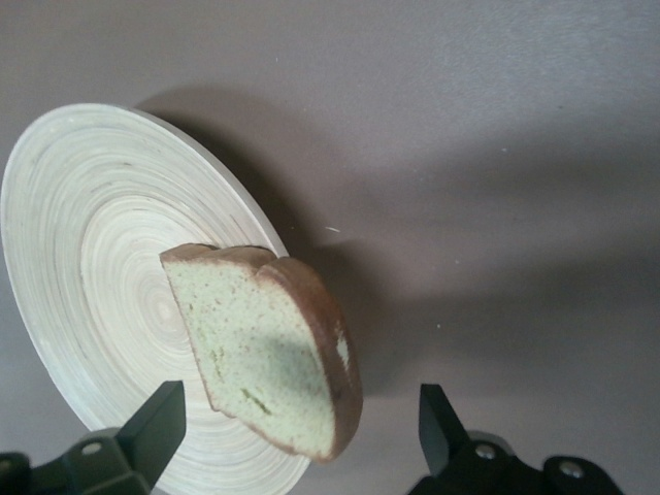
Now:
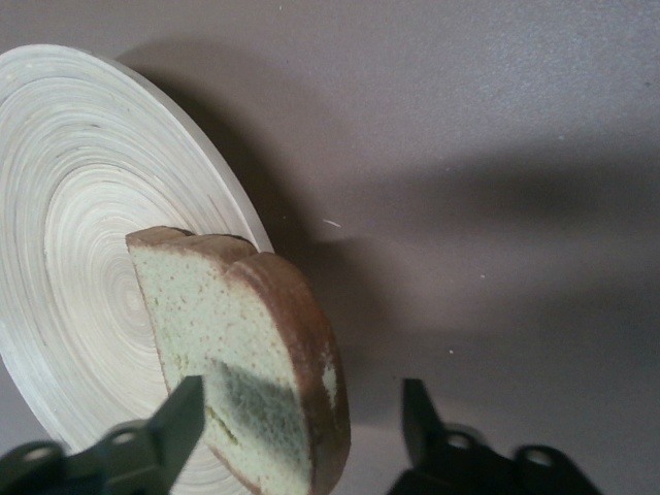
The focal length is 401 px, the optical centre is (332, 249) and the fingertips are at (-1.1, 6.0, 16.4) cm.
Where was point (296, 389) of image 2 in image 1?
[318, 357]
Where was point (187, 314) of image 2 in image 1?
[221, 313]
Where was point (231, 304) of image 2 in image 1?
[261, 299]
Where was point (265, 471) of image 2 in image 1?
[297, 431]
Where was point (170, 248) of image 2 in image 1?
[204, 260]
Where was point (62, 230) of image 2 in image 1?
[96, 254]
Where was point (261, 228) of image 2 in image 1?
[277, 238]
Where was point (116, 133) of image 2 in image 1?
[145, 169]
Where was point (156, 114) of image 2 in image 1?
[184, 154]
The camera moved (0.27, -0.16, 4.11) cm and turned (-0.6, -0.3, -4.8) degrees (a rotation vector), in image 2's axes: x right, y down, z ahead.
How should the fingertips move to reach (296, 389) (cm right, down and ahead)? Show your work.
Match in image 1: (318, 357)
Lens distortion: small
Corrected for the turn = (318, 357) rotated by (0.6, 0.3, 4.8) degrees = (311, 351)
Parallax in y = 351 - 389 = -38 px
Pixels from centre = 351 - 249 = 102 px
Depth = (focal length × move down - pixels from centre × move ahead) / parallax = (401 × (-0.16) - 102 × 4.11) / (-38) = (-64.16 - 419.22) / (-38) = -483.38 / (-38) = 12.7 cm
Right of the camera = (x - centre x) × depth / focal length = (296 - 332) × 12.7 / 401 = -1.1 cm
Down from the camera = (y - centre y) × depth / focal length = (389 - 249) × 12.7 / 401 = 4.4 cm
Offset = (right, down, depth) - fingertips = (-1.1, 4.4, 12.7) - (-1.1, 6.0, 16.4) = (0.0, -1.6, -3.7) cm
Between the fingers? no
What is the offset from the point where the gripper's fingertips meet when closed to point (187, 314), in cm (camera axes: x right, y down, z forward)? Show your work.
Match in image 1: (221, 313)
Lens distortion: small
Corrected for the turn = (221, 313) rotated by (0.6, 0.3, 4.8) degrees = (219, 299)
Parallax in x = 219 - 187 = 32 px
Pixels from centre = 219 - 332 = -113 px
Depth = (focal length × move right - pixels from centre × move ahead) / parallax = (401 × 0.27 - (-113) × 4.11) / 32 = (108.27 - (-464.43)) / 32 = 572.7 / 32 = 17.9 cm
Right of the camera = (x - centre x) × depth / focal length = (187 - 332) × 17.9 / 401 = -6.5 cm
Down from the camera = (y - centre y) × depth / focal length = (314 - 249) × 17.9 / 401 = 2.9 cm
Offset = (right, down, depth) - fingertips = (-6.5, 2.9, 17.9) - (-1.1, 6.0, 16.4) = (-5.4, -3.1, 1.5) cm
Between the fingers? no
